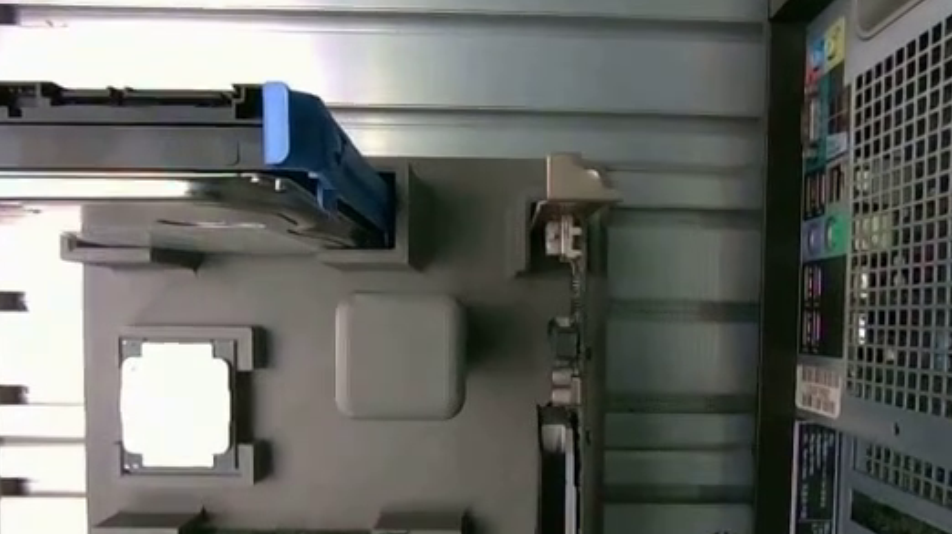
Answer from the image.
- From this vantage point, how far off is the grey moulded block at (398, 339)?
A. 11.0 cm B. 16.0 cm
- B
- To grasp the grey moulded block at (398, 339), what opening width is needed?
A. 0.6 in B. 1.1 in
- B
